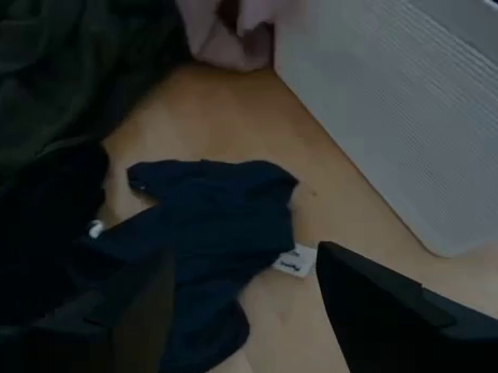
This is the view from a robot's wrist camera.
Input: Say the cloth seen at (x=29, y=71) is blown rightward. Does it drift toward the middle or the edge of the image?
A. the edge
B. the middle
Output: B
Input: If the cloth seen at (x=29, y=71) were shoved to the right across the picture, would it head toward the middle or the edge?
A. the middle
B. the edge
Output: A
